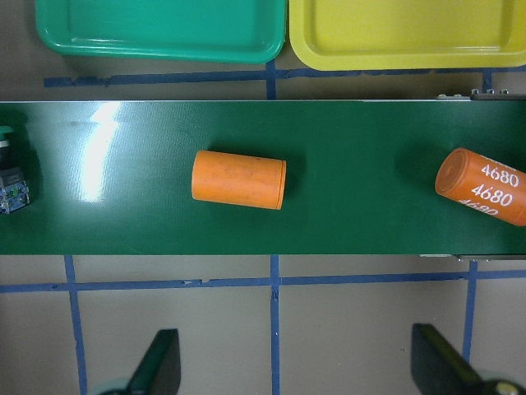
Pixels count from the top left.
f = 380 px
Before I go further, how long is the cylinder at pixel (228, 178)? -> Roughly 8.0 centimeters.
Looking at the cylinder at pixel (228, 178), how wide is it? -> Roughly 4.4 centimeters.
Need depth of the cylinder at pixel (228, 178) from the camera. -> Roughly 33.4 centimeters.
